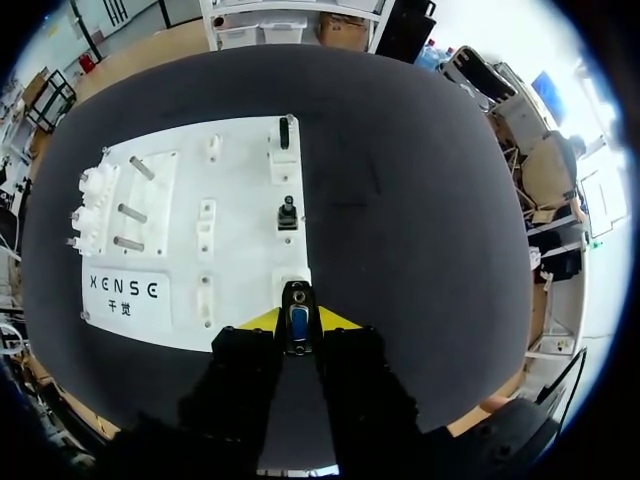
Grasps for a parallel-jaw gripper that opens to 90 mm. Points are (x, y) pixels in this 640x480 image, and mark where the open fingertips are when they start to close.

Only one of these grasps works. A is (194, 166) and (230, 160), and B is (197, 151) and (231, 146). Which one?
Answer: B

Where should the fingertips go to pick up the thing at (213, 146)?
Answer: [[201, 145], [228, 144]]

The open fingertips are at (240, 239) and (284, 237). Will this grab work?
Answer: No

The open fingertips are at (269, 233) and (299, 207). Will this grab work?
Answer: Yes

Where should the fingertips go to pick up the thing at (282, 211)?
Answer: [[266, 218], [308, 219]]

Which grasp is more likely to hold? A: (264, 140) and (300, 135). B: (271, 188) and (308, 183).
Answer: A

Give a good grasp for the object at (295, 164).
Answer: [[257, 133], [311, 157]]

